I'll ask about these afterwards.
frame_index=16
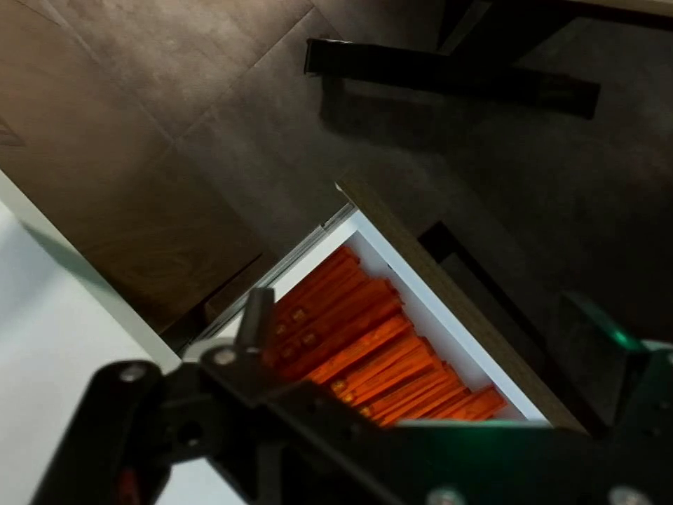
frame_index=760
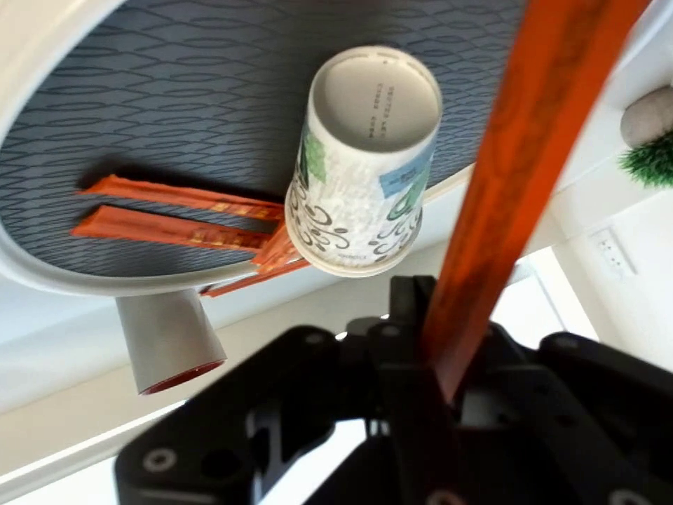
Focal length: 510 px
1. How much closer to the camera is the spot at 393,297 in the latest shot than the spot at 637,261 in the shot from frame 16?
116.0 cm
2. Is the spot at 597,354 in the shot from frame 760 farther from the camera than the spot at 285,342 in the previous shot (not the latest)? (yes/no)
no
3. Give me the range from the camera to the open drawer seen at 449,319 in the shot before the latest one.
45.3 cm
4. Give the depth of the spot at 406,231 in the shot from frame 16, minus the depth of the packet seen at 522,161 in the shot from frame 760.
35.7 cm
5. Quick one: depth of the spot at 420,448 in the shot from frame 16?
8.1 cm
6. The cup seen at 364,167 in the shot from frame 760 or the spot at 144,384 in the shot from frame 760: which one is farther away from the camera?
the spot at 144,384 in the shot from frame 760
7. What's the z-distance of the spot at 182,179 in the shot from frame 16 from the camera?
103.3 cm
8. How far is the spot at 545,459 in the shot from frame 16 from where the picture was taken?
8.9 cm
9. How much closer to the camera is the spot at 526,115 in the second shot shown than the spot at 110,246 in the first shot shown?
42.7 cm
